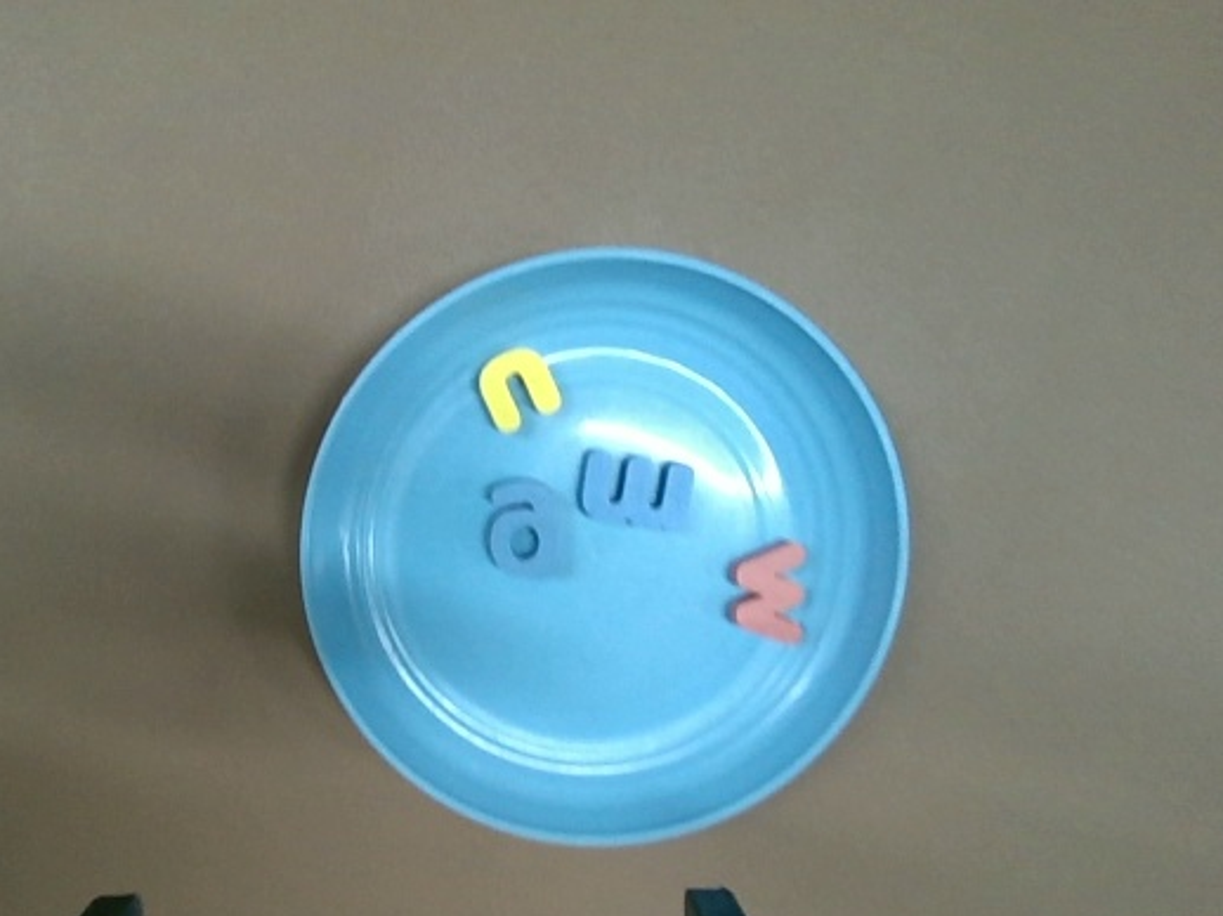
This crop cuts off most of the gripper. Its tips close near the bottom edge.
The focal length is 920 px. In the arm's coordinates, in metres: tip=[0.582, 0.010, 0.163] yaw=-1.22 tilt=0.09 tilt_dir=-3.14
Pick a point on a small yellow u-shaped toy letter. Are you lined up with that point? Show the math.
Small yellow u-shaped toy letter: at (522, 364)
Spot straight below the gripper: (455, 650)
Error right in the picture ≈ 0.024 m
Error up in the picture ≈ 0.097 m
Picture right, in the arm's axes = (cos(yaw), sin(yaw)) = (cos(-1.22), sin(-1.22)) = (0.344, -0.939)
Picture up, in the arm's axes = (-sin(yaw), cos(yaw)) = (0.939, 0.344)
Move = error right × picture right + error up × picture up = 0.024 × (0.344, -0.939) + 0.097 × (0.939, 0.344) = (0.099, 0.011) m
Target = tip + move = (0.582, 0.010) + (0.099, 0.011) = (0.681, 0.021) m
Length of the move = √(0.099² + 0.011²) = 0.100 m
Lined up (within 0.02 m)? 0.100 ≥ 0.02, so no
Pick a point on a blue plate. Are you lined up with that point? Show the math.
Blue plate: at (605, 541)
Spot straight below the gripper: (455, 650)
Error right in the picture ≈ 0.052 m
Error up in the picture ≈ 0.037 m
Picture right, in the arm's axes = (cos(yaw), sin(yaw)) = (cos(-1.22), sin(-1.22)) = (0.344, -0.939)
Picture up, in the arm's axes = (-sin(yaw), cos(yaw)) = (0.939, 0.344)
Move = error right × picture right + error up × picture up = 0.052 × (0.344, -0.939) + 0.037 × (0.939, 0.344) = (0.053, -0.036) m
Target = tip + move = (0.582, 0.010) + (0.053, -0.036) = (0.635, -0.026) m
Length of the move = √(0.053² + (-0.036)²) = 0.064 m
Lined up (within 0.02 m)? 0.064 ≥ 0.02, so no
